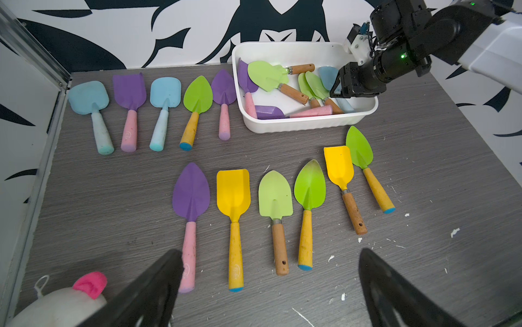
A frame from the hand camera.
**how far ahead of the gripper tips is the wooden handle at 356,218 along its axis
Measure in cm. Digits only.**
21.7

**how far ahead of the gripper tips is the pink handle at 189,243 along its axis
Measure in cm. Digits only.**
15.9

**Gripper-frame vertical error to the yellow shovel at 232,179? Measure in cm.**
down by 12.2

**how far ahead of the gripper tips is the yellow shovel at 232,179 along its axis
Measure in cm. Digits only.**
25.7

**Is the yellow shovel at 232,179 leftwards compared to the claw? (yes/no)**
yes

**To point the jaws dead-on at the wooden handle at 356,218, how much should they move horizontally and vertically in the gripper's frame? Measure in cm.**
right by 18.3 / down by 18.4

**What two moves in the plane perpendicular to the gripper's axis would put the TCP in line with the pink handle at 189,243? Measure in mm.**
left by 135 / down by 182

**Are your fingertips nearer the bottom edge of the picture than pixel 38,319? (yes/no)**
no

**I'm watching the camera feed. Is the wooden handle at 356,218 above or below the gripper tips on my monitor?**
above

